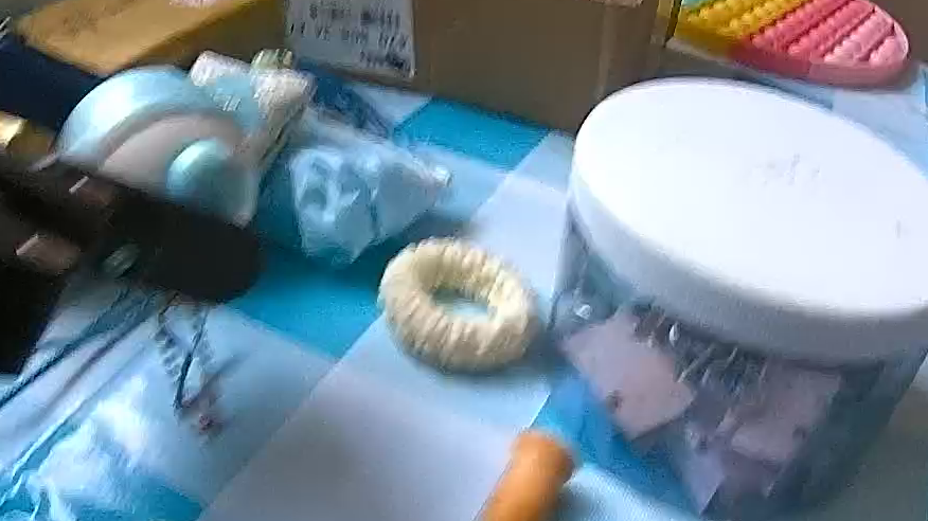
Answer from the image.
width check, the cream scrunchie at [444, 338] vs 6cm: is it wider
no
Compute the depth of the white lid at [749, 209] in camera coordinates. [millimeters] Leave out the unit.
155
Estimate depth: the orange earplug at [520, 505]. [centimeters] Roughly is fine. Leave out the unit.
17
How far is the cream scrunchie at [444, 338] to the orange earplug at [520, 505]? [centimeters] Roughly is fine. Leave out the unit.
6
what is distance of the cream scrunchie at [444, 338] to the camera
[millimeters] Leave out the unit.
208
